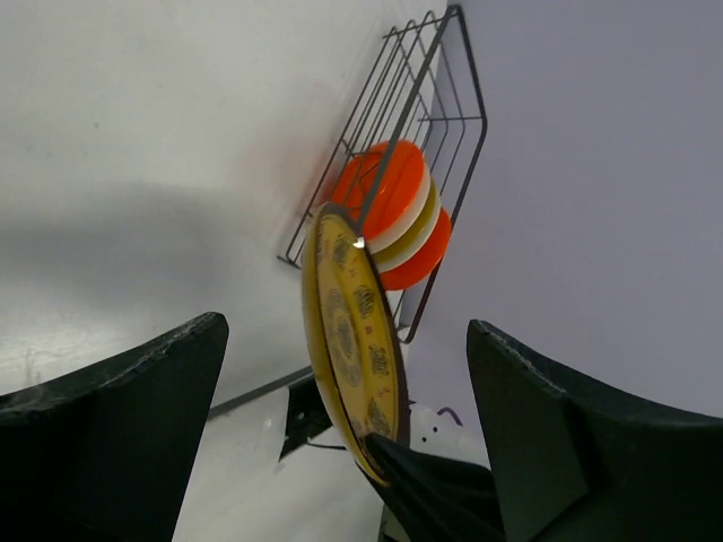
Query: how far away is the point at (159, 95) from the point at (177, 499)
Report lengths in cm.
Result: 34.2 cm or so.
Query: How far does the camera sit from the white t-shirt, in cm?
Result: I can't answer that: there isn't a white t-shirt in the photo.
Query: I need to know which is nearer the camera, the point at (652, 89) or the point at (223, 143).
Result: The point at (223, 143) is in front.
